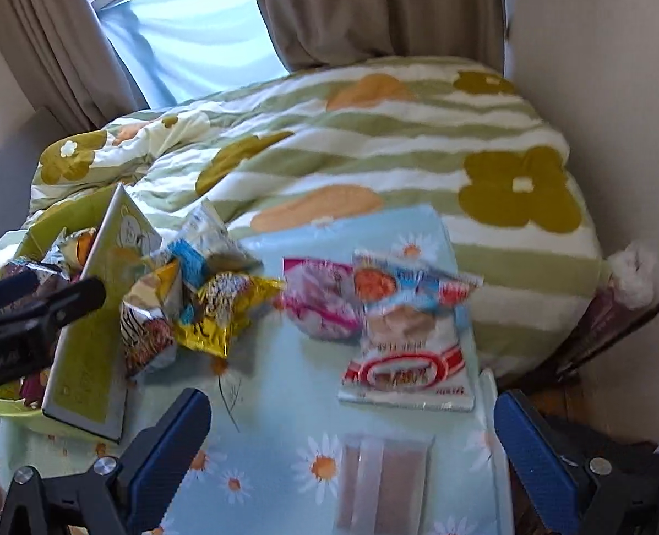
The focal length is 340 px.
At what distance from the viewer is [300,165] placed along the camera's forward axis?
72.8cm

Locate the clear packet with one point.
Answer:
(382, 489)

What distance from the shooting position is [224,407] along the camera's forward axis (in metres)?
0.29

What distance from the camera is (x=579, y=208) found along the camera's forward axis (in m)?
0.51

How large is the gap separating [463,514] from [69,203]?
597 millimetres

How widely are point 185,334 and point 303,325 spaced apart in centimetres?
11.6

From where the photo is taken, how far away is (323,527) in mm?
212

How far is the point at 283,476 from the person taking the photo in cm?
24.4

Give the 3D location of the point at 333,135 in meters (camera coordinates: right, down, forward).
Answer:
(0.007, -0.307, 0.745)

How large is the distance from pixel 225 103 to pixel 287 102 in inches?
9.30

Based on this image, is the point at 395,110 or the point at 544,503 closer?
the point at 544,503

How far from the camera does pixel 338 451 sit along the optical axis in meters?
0.25

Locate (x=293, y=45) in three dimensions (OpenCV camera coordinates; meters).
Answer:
(-0.151, -0.861, 1.102)

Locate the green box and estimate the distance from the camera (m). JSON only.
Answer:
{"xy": [80, 379], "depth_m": 0.246}

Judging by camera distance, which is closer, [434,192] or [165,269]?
[165,269]

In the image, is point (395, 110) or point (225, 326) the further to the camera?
point (395, 110)

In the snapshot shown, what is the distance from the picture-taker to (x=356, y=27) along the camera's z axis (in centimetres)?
100.0

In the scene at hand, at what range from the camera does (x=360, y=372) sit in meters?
0.26

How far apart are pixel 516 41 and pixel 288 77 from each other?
851 millimetres
